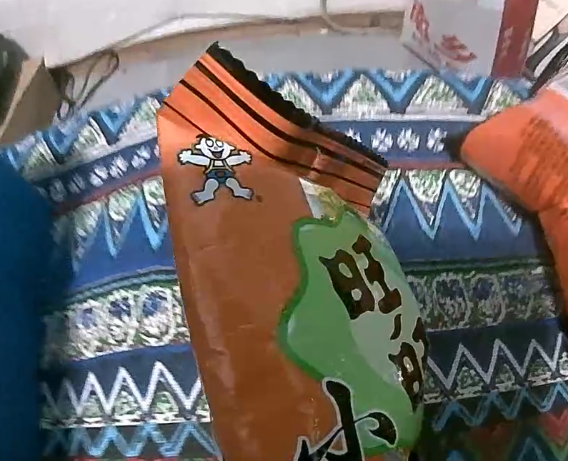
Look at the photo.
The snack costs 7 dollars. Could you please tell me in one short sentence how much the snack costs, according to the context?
The snack costs 7 dollars.

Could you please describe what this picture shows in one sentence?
An orange packet with a cartoon figure and a green patch with dark lettering is seen over a blue and white zigzag-patterned cloth, with another orange item at the right and a white and red box in the background.

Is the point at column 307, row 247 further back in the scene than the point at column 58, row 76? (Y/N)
N

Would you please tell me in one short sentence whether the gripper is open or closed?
I can't tell, as no gripper jaws are clearly visible.

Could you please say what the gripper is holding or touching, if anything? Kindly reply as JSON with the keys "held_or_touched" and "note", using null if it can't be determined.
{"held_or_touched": null, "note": "cannot be determined from the photo"}

